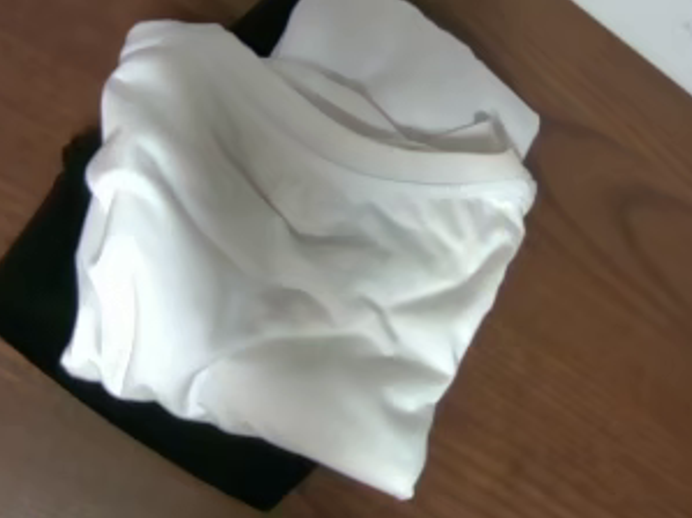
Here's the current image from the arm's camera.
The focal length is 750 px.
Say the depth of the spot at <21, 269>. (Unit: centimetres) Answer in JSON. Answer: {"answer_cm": 35.3}
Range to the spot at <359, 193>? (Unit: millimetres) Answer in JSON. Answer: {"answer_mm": 345}
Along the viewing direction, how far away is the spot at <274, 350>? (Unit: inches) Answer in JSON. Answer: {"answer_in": 12.8}
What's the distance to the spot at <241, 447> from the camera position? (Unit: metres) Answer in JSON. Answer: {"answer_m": 0.372}
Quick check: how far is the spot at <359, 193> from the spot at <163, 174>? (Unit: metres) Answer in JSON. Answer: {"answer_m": 0.084}
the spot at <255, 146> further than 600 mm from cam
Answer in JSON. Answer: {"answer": false}
